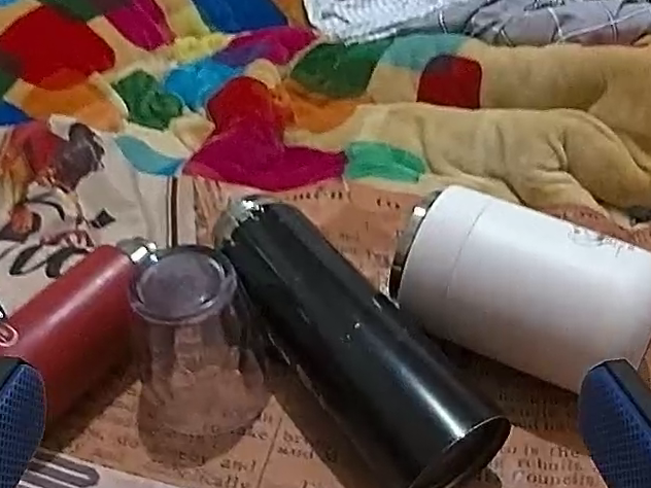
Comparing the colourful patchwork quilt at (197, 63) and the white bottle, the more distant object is the colourful patchwork quilt.
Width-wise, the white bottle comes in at 8 centimeters.
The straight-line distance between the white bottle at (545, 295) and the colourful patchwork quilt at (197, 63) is 74 centimeters.
